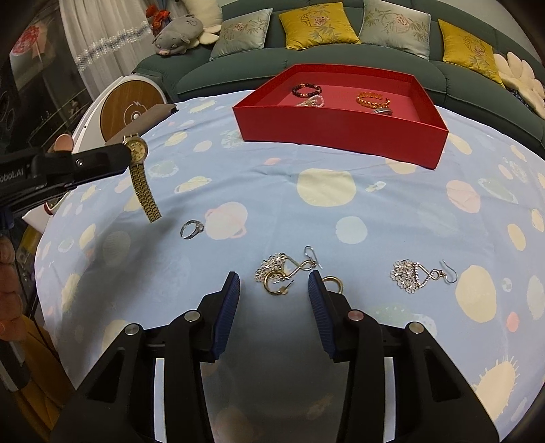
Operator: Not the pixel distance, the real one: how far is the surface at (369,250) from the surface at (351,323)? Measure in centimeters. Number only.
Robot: 8
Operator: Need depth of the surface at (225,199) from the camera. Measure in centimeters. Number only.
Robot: 20
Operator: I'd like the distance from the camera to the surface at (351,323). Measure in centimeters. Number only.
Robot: 7
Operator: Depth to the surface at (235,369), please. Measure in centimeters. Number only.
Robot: 11
